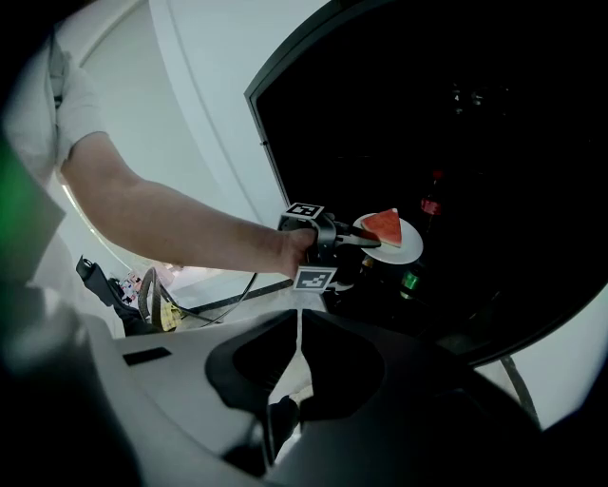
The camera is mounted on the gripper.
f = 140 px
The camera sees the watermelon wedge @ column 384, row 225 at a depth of 26cm.
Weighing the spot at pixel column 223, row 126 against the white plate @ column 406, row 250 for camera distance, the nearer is the white plate @ column 406, row 250.
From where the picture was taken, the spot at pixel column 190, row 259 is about 16cm away.
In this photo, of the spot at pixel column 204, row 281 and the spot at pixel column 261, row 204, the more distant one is the spot at pixel column 204, row 281.
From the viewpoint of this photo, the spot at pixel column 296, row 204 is 27cm away.
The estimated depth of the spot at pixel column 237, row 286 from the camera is 96cm.
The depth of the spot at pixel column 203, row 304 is 102cm.
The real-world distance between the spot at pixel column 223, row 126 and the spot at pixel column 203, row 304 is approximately 127cm.
